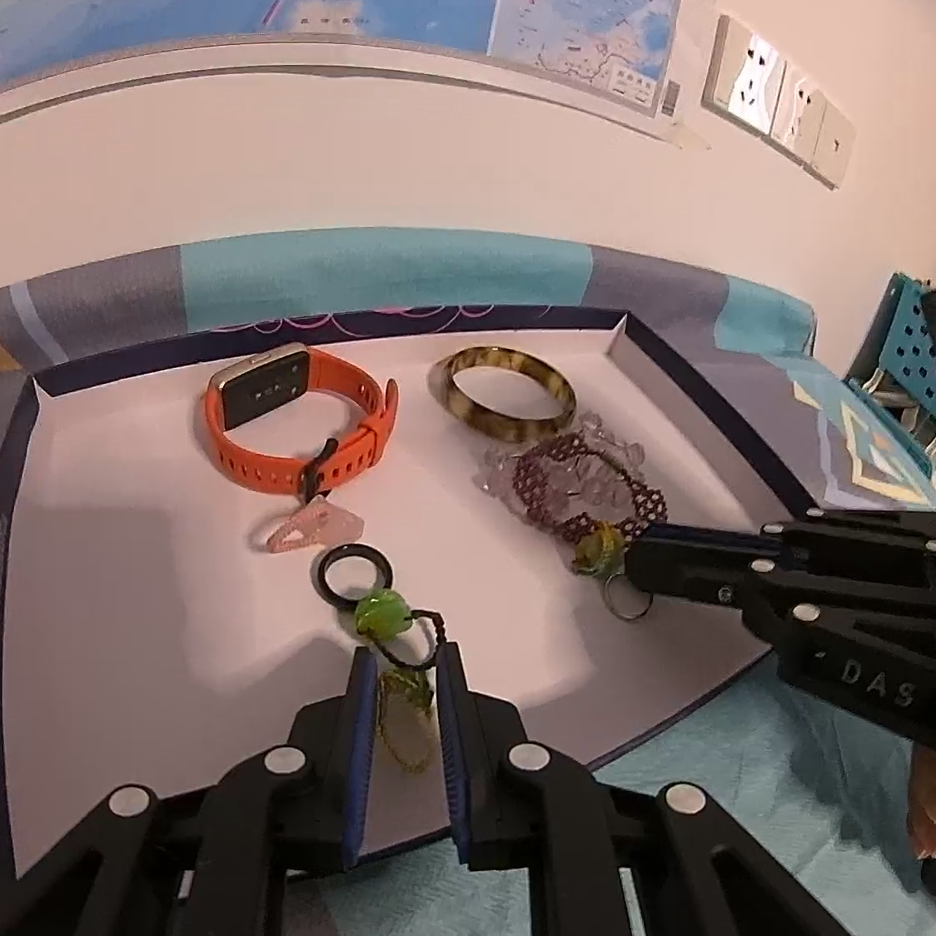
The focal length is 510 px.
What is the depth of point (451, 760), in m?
0.08
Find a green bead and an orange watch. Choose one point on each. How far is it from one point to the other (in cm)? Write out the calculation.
Green bead: pixel (380, 614), depth ≈ 13.5 cm
Orange watch: pixel (259, 385), depth ≈ 18.3 cm
Gap in the image plane ≈ 9.1 cm
Depth gap = 18.3 - 13.5 = 4.8 cm
Straight-line distance = sqrt(gap in the image plane^2 + depth gap^2) = sqrt(9.1^2 + 4.8^2) = 10.3 cm
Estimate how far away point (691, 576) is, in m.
0.13
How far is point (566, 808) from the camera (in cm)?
6.4
